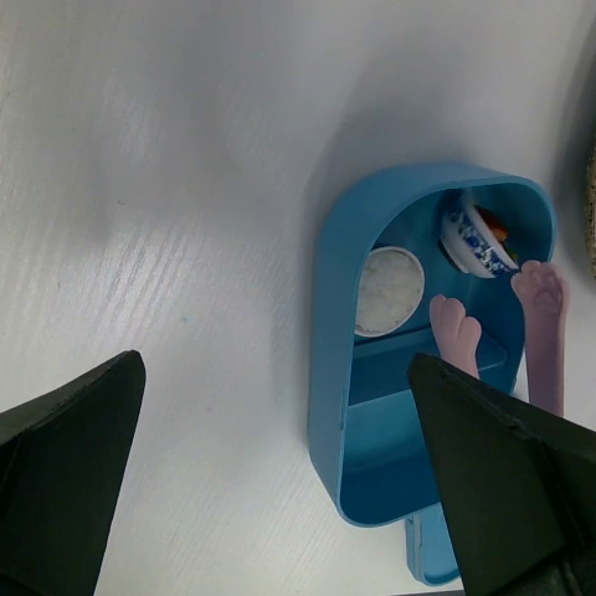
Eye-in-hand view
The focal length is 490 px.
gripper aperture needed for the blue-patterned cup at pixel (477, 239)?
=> About 21 millimeters
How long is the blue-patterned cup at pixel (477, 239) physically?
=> About 36 millimeters
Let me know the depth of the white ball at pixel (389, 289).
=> About 207 millimeters
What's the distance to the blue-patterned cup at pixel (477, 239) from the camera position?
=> About 210 millimeters
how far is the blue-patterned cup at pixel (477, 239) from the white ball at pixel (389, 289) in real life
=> About 45 millimeters
